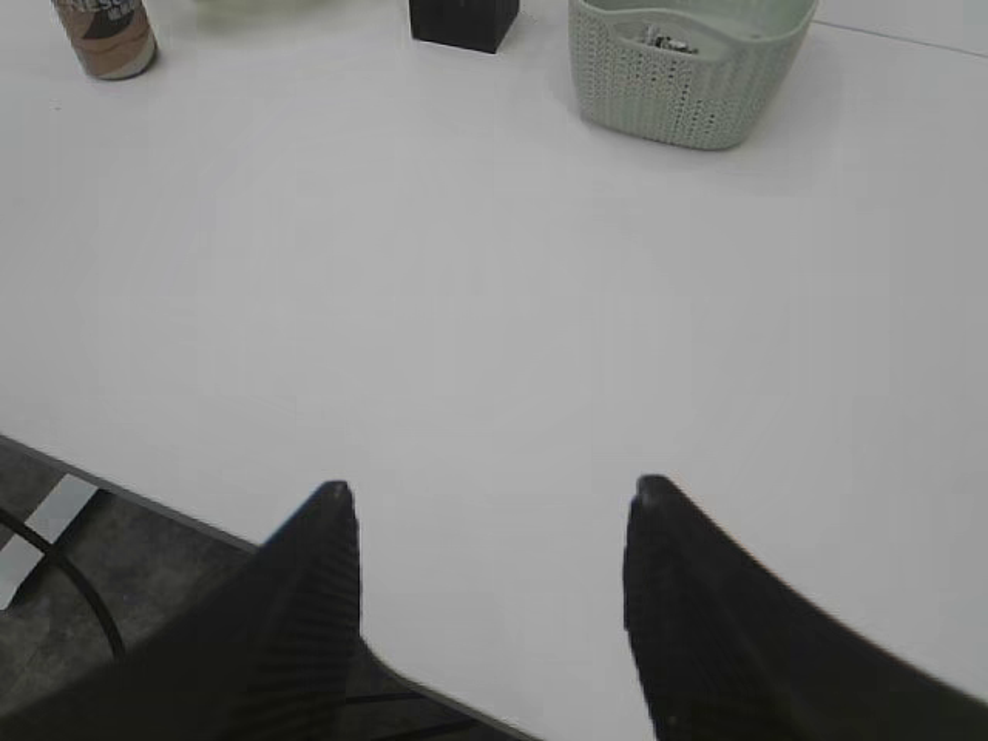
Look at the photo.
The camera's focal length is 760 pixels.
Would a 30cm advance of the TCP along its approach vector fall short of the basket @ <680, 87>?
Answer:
Yes
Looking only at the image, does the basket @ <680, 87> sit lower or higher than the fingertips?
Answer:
Higher
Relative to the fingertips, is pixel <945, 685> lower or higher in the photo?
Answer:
Lower
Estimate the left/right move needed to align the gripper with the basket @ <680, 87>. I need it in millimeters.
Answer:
129 right
